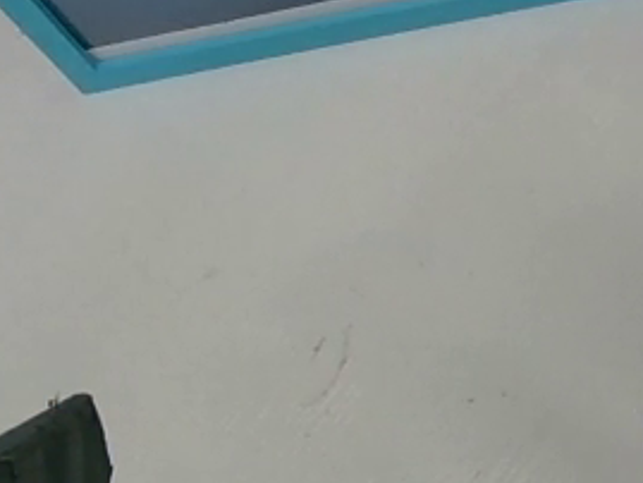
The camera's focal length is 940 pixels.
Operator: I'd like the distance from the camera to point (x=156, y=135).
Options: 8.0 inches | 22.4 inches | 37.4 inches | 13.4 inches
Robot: 22.4 inches
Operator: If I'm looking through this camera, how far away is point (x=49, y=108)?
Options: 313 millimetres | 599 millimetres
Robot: 599 millimetres
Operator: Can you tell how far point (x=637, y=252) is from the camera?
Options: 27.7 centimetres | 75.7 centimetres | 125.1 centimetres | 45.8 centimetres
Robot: 45.8 centimetres
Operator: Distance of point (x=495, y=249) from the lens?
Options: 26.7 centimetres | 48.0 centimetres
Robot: 48.0 centimetres
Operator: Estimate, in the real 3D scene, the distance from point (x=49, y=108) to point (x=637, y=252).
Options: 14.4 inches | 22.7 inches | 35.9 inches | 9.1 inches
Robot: 14.4 inches
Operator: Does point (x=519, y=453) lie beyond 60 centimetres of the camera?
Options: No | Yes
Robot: No
